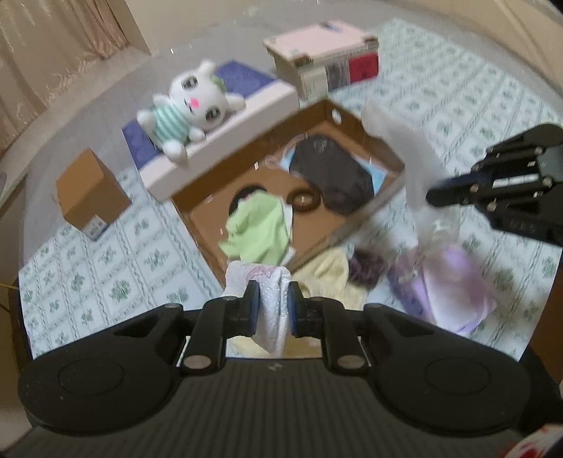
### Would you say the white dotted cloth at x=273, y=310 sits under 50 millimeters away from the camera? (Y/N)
N

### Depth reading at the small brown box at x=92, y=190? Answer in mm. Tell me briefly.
The camera is 410 millimeters from the small brown box at x=92, y=190.

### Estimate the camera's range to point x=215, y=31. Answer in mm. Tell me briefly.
That's 920 millimeters.

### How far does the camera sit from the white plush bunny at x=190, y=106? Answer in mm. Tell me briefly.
The white plush bunny at x=190, y=106 sits about 410 millimeters away.

